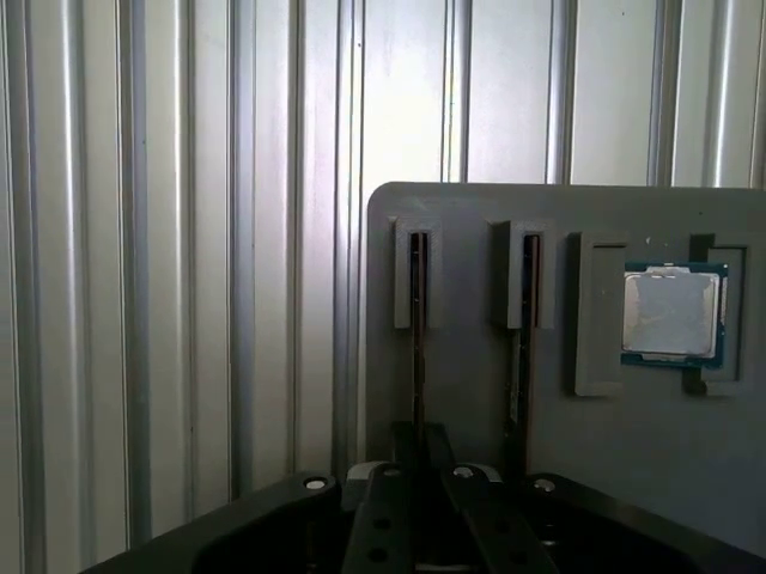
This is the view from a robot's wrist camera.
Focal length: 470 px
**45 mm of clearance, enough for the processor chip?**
Yes.

